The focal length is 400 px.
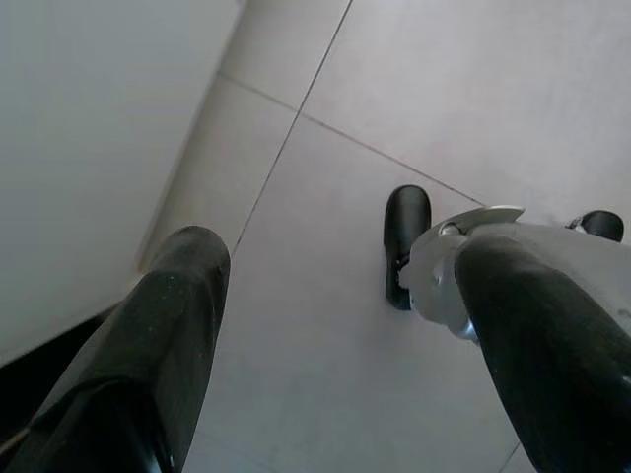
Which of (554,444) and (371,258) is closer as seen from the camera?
(554,444)

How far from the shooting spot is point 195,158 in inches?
24.19

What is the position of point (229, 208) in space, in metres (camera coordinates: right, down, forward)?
(-0.139, -0.041, 0.624)

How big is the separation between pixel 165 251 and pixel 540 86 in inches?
25.75

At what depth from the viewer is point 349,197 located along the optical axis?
2.022 feet

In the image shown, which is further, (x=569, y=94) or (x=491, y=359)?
(x=569, y=94)

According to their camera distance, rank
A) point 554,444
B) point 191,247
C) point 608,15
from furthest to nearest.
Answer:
point 608,15, point 191,247, point 554,444

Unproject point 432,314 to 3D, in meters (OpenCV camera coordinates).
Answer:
(0.102, 0.071, 0.359)

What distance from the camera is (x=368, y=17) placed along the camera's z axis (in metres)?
0.583

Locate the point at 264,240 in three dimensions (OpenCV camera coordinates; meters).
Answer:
(-0.084, 0.009, 0.628)

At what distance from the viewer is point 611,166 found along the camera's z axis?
1.971ft

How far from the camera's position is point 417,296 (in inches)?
16.13

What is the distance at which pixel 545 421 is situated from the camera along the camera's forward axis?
0.215 feet

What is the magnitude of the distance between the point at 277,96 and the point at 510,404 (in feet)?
1.907

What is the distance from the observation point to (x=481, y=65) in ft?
1.921

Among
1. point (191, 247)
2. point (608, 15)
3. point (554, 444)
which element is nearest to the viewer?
point (554, 444)

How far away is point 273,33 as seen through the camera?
582mm

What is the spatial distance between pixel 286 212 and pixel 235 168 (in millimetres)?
103

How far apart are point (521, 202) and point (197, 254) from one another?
2.048 feet

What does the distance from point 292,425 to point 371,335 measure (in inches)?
8.02

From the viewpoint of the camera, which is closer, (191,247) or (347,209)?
(191,247)

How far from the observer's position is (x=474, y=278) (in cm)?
9.2

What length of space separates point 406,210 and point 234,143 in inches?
10.96
